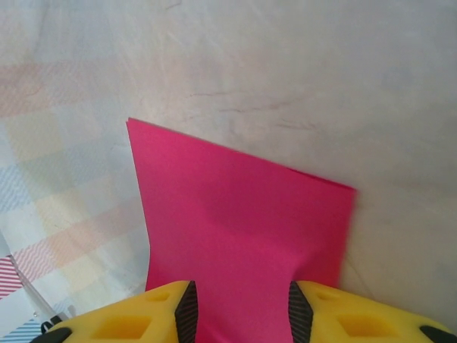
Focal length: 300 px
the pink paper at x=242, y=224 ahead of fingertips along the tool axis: 15 mm.
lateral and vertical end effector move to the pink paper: Left 0 mm, then up 16 mm.
